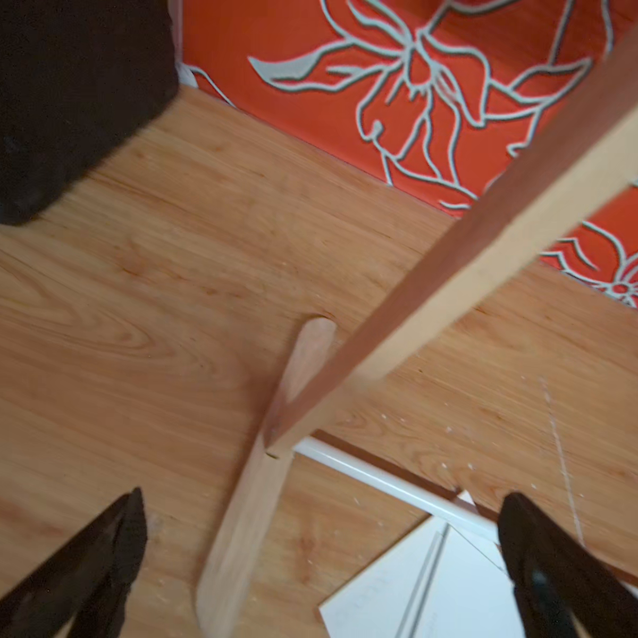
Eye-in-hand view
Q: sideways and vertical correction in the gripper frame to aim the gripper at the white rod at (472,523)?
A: right: 0.113 metres, down: 0.173 metres
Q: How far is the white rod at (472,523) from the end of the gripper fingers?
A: roughly 0.235 metres
